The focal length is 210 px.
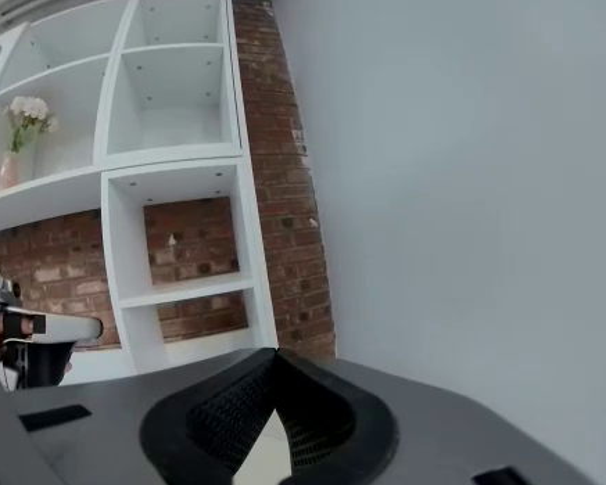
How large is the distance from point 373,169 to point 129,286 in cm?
63.7

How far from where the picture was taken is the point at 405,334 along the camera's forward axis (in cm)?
49.7

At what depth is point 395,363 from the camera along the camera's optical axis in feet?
1.74

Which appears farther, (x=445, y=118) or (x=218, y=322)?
(x=218, y=322)

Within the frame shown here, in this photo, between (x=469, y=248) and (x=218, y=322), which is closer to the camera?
(x=469, y=248)

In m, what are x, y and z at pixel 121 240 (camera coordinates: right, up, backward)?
(-0.362, 0.007, -0.331)

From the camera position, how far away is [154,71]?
381mm

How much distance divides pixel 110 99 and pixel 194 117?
31.6 centimetres

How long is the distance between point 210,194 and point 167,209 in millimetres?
190

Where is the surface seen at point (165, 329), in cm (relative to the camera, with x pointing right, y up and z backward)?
(-44.0, -28.3, -56.3)

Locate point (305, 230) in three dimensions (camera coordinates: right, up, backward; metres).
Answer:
(0.011, 0.045, -0.794)

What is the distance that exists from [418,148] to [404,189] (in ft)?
0.30

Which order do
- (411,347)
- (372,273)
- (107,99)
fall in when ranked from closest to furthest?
(107,99) < (411,347) < (372,273)

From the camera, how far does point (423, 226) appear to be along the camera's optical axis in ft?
1.40

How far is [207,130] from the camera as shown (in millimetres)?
592

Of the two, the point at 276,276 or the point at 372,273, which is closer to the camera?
the point at 372,273

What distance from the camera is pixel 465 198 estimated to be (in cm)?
33.2

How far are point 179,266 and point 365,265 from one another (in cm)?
58.2

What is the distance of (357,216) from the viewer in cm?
62.1

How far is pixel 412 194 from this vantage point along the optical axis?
1.433ft

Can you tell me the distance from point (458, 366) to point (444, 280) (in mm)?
191

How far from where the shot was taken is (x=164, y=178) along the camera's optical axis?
366 mm

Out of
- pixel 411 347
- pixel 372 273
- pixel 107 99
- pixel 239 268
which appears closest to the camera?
pixel 107 99
